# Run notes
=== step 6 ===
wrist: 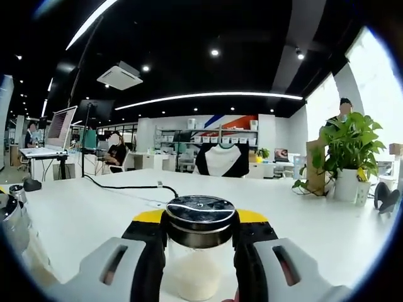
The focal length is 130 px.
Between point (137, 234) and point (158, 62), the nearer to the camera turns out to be point (137, 234).
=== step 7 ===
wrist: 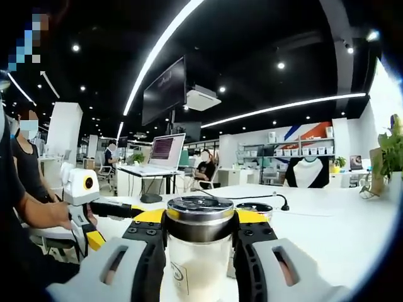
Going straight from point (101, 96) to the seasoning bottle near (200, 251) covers 493 centimeters.
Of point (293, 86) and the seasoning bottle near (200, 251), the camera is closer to the seasoning bottle near (200, 251).
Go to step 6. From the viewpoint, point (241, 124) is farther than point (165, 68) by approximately 207 centimeters.
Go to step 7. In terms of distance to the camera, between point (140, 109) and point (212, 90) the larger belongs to point (140, 109).
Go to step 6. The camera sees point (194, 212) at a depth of 9 centimeters.
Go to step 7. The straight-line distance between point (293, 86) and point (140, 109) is 507 centimeters.
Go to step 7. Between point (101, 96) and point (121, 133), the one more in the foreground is point (101, 96).
